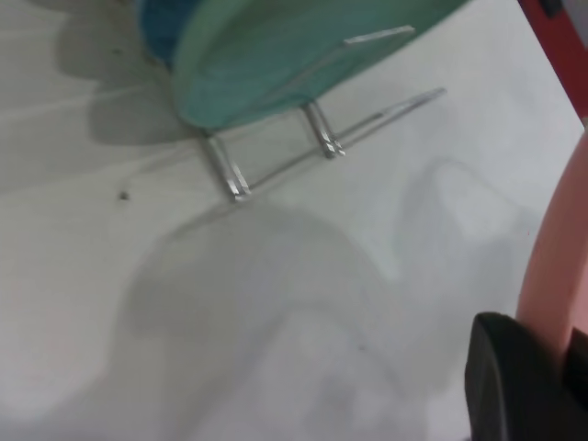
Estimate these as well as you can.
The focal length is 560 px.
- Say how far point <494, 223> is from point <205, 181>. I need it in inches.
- Approx. 10.5in
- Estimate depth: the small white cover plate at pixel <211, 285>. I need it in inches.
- Small white cover plate not visible
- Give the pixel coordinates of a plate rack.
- <320, 136>
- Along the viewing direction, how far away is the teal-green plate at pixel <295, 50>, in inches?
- Approx. 9.8in
